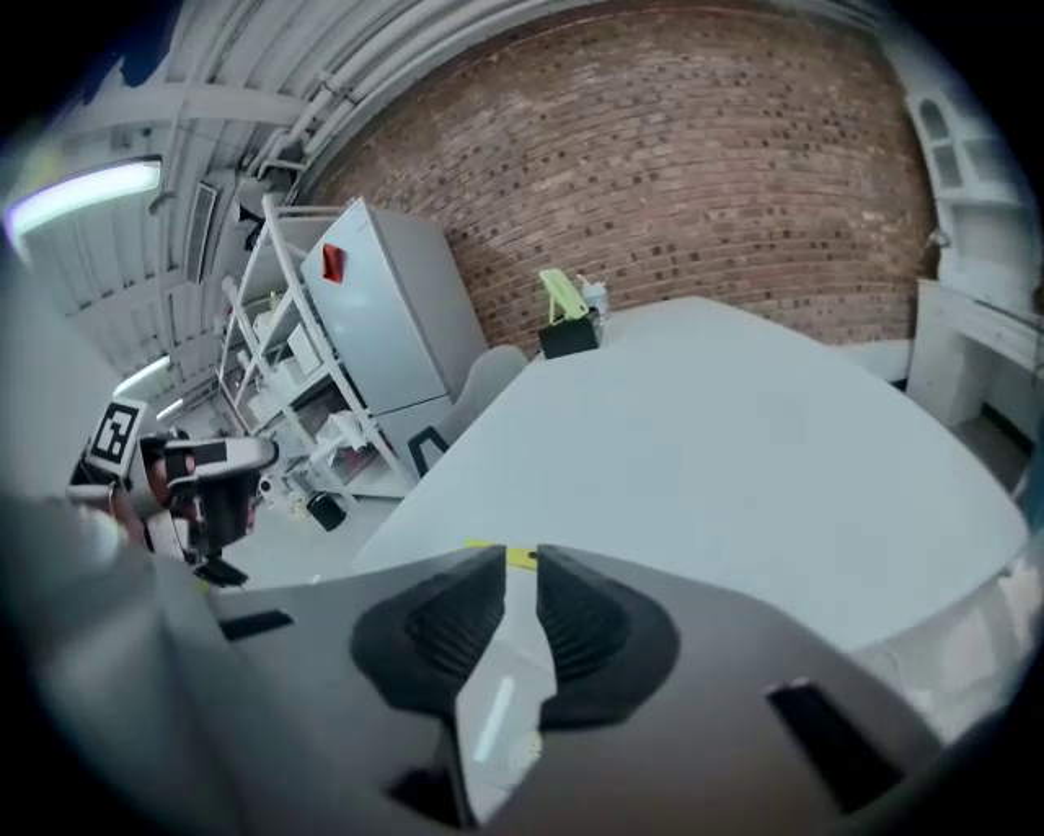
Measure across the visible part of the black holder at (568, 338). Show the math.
Physical size ≈ 13.9 cm
Edges: (539, 343), (594, 331)
Apparent size = √((594 - 539)² + (343 - 331)²) = 56 px
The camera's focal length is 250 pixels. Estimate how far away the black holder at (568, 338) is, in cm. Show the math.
Distance = focal length · physical size / apparent size = 250 · 13.9 / 56 = 62.1 cm
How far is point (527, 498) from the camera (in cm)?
22.4
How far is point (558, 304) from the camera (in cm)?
63.4
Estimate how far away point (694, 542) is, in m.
0.134
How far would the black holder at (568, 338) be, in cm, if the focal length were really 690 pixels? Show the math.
Distance = focal length · physical size / apparent size = 690 · 13.9 / 56 = 171.3 cm
